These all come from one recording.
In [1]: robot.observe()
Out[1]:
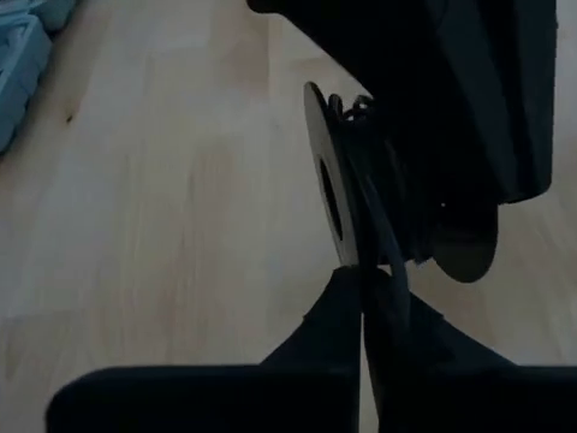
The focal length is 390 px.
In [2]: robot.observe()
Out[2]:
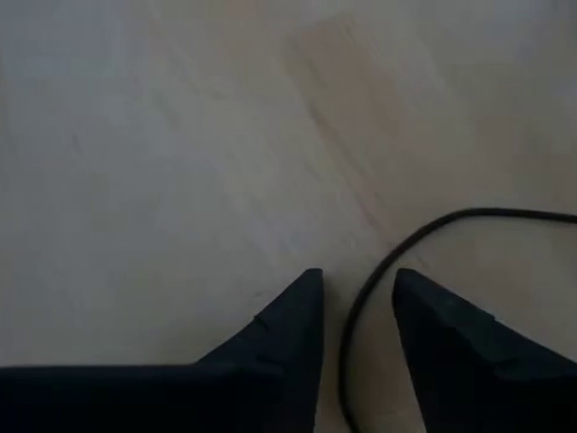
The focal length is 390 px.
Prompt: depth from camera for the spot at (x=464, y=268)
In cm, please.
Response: ~9.9 cm

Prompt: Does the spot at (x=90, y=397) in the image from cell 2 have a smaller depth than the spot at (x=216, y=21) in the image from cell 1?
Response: yes

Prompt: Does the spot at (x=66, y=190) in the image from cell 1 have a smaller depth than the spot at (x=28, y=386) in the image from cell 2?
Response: no

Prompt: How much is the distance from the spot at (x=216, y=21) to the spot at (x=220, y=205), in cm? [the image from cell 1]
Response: ~16.1 cm

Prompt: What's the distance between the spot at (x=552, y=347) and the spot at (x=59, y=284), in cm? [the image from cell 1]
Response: ~21.8 cm

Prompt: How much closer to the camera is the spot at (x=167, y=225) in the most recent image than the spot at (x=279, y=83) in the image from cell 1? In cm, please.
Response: 12.5 cm

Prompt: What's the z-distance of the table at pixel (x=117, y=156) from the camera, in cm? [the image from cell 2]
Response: ~11.8 cm

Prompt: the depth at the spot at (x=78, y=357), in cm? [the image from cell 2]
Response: ~10.8 cm

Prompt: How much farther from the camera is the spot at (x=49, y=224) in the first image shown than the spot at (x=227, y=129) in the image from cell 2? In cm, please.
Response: 10.7 cm

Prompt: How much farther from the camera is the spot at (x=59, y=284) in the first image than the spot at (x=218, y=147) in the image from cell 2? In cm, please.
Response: 8.5 cm

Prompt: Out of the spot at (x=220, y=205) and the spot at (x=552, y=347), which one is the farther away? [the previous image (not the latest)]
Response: the spot at (x=220, y=205)

